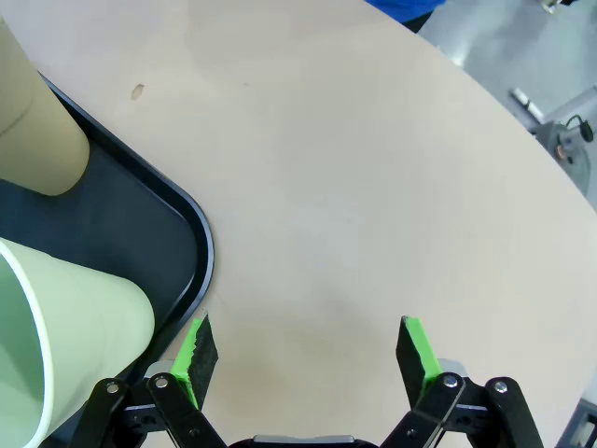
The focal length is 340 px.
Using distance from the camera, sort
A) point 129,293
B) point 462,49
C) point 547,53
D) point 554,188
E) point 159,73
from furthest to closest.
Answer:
1. point 547,53
2. point 462,49
3. point 554,188
4. point 159,73
5. point 129,293

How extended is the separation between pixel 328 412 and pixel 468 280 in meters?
0.164

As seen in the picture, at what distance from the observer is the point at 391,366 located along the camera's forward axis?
0.252m

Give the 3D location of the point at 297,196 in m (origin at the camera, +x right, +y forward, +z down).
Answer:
(-0.003, 0.261, -0.030)

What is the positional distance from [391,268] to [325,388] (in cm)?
10.9

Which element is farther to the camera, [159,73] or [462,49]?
[462,49]

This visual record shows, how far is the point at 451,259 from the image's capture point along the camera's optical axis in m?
0.272

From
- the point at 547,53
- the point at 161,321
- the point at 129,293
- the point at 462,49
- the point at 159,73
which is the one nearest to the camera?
the point at 129,293

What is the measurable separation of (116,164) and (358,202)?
200mm

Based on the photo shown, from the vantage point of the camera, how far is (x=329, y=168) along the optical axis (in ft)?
0.880

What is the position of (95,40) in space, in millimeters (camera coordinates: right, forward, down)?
(-208, 257, -197)

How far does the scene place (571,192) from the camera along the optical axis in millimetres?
311

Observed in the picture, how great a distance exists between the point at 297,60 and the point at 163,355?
0.273 metres

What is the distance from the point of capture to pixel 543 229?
29.4 cm

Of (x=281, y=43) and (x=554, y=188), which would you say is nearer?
(x=281, y=43)

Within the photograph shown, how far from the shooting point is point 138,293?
0.719 ft

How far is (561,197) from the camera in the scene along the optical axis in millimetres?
306

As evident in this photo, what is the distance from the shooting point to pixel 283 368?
241mm

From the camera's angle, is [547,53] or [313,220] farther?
[547,53]

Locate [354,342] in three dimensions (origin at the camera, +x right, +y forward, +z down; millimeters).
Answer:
(42, 251, 83)

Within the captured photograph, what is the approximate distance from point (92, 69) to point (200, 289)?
236 mm

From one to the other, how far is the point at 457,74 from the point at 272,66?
0.641 feet

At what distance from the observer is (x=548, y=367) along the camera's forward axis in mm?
274
